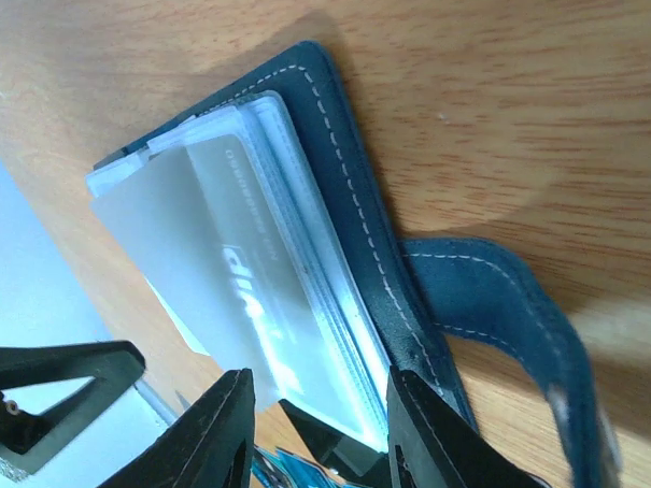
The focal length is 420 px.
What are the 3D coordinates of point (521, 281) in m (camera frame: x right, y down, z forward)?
(0.031, 0.006, 0.067)

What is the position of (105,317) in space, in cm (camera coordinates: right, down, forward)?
(-27.3, 9.2, 51.8)

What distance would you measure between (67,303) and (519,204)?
0.665m

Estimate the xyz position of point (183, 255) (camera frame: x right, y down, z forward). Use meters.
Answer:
(-0.036, 0.003, 0.107)

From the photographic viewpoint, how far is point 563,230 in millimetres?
61

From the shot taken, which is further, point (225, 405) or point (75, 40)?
point (75, 40)

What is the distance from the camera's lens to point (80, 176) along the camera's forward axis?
23.8 centimetres

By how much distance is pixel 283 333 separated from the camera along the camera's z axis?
0.117m

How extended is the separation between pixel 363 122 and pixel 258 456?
29.2 cm

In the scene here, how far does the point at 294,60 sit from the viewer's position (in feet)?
0.239

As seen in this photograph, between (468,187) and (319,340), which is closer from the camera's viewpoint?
(468,187)

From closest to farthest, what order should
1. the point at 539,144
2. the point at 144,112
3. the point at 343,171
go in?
the point at 539,144 → the point at 343,171 → the point at 144,112

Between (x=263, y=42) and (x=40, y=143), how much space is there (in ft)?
0.829

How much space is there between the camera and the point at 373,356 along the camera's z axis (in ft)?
0.323

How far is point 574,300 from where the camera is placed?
0.215ft

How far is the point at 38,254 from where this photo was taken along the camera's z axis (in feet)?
1.788

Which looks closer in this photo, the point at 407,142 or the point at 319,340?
the point at 407,142

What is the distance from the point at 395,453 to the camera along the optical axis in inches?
3.62

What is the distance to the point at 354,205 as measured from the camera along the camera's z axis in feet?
0.261

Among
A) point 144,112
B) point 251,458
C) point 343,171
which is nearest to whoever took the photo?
point 343,171

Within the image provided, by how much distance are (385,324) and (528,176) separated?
0.045m

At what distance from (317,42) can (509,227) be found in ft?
0.146

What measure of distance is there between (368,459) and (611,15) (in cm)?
15.3
